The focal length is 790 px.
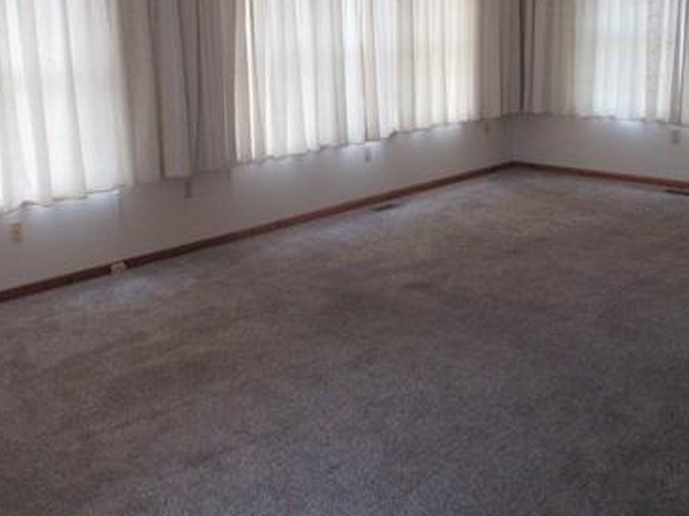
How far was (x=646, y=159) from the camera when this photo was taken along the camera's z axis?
289 inches

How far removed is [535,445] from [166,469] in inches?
54.0

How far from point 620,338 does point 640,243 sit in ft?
5.73

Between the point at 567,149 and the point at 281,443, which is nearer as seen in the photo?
the point at 281,443

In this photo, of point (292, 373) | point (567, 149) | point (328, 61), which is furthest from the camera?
point (567, 149)

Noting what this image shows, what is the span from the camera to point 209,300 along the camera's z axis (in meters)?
4.65

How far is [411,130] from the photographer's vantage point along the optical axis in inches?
272

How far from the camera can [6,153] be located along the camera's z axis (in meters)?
4.41

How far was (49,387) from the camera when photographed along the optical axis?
3.61 meters

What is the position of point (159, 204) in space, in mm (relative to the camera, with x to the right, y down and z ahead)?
(-1262, -366, 5335)

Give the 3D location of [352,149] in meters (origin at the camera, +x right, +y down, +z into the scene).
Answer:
(0.07, -0.91, 6.58)

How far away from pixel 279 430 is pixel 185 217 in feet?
8.63

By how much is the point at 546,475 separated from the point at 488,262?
8.00 ft

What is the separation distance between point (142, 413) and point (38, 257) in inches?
74.7

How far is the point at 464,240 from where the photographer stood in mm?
5731

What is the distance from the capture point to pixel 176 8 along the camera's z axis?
16.2ft

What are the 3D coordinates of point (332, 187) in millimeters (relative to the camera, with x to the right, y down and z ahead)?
(-103, -582, 6489)

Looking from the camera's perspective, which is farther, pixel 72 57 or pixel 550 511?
pixel 72 57

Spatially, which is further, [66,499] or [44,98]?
[44,98]

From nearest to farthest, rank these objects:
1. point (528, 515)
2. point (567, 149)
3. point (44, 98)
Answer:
1. point (528, 515)
2. point (44, 98)
3. point (567, 149)

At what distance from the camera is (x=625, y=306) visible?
4.44 m

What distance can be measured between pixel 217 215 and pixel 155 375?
7.11 ft

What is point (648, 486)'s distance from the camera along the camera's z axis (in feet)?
9.28
